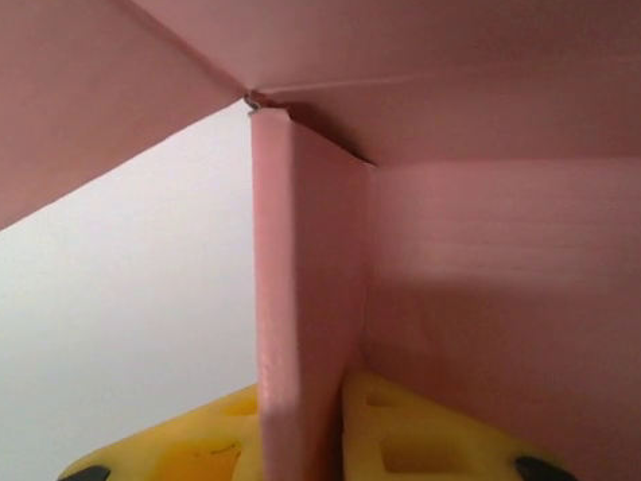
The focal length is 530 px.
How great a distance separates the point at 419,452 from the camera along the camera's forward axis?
0.073 m

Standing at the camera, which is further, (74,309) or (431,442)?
(74,309)

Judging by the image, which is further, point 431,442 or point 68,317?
point 68,317

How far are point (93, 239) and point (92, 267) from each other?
0.017 metres

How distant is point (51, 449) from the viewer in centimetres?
23.4

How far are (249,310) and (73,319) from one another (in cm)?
9.6

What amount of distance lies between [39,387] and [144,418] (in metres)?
0.063

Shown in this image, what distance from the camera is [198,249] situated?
0.853 feet

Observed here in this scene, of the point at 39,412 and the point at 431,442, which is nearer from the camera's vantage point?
the point at 431,442

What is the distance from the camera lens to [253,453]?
0.068 m

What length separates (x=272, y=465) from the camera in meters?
0.065

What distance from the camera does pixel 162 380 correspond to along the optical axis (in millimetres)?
235

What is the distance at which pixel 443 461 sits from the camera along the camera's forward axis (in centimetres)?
7.1

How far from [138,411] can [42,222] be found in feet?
0.442

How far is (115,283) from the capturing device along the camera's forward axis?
0.265 m

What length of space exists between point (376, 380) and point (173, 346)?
17.3 centimetres

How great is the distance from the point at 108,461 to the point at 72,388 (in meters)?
0.205

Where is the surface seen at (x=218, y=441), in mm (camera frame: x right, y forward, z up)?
(-14, 72, -27)

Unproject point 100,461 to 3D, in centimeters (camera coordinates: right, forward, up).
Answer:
(-2.7, 6.5, -2.7)

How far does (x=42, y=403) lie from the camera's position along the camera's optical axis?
245mm

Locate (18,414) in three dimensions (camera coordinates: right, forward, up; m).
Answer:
(-0.144, 0.246, -0.083)
